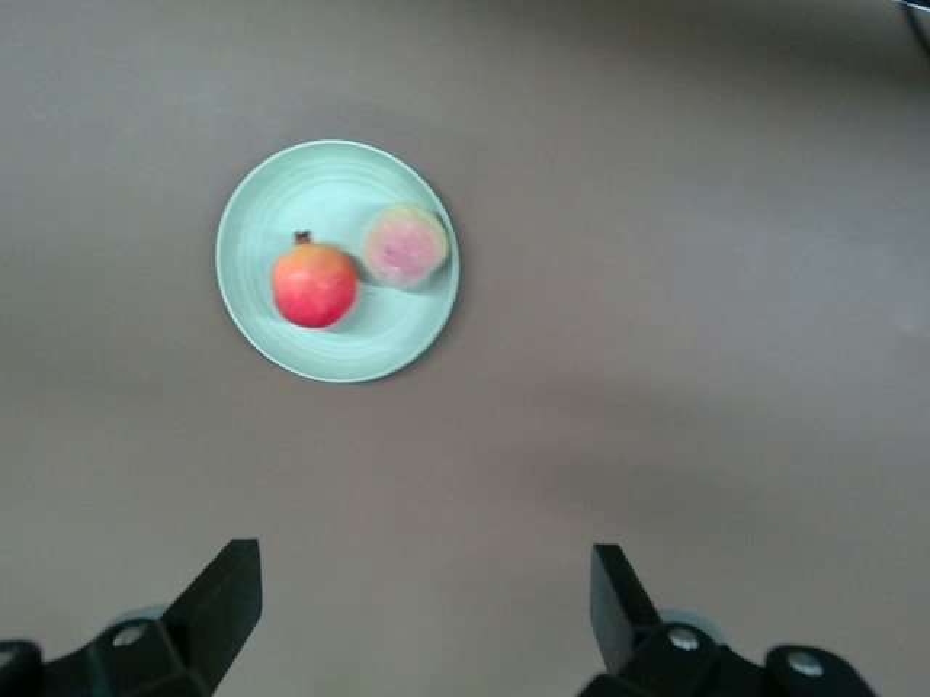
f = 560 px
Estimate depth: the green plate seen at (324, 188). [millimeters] ~536mm
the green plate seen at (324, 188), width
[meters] ~0.229m
